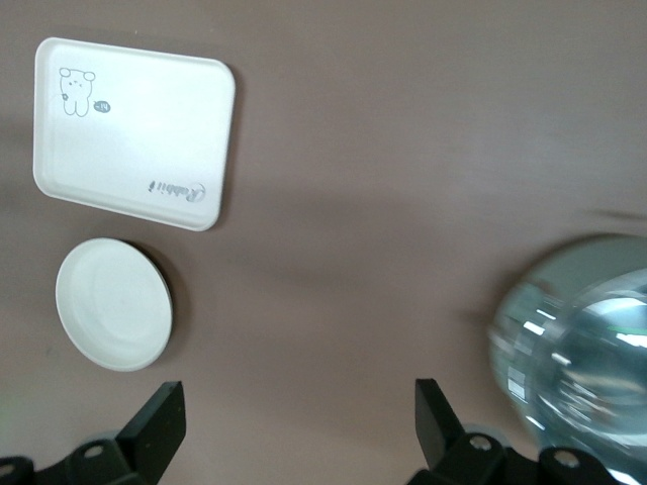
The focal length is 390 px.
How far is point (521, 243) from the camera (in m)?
0.445
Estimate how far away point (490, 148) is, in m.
0.437
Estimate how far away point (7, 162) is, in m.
0.608
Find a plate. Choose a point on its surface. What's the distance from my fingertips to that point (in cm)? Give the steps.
Where the fingertips would meet: at (300, 386), depth ≈ 16.4 cm
Plate: at (113, 298), depth ≈ 60.1 cm
Ahead = object depth − fingertip depth = 60.1 − 16.4 = 43.7 cm
Right of the fingertips ≈ -31.8 cm
Down from the fingertips ≈ 2.5 cm
Distance = √(ahead² + right² + down²) = √(43.7² + (-31.8)² + 2.5²) = 54.1 cm
